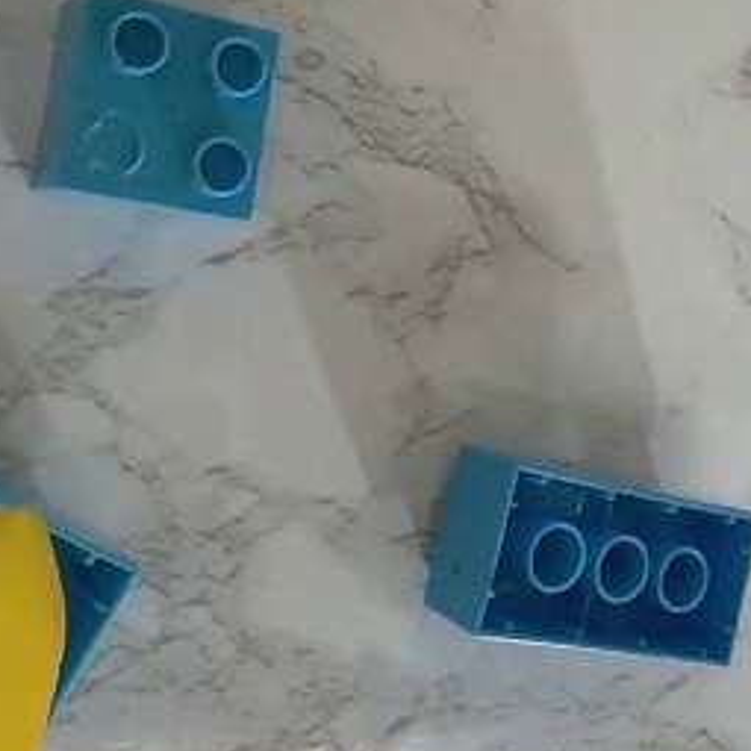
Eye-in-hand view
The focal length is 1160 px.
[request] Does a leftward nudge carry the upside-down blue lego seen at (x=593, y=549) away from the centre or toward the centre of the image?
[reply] toward the centre
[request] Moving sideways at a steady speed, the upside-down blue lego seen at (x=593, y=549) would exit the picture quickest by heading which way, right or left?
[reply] right
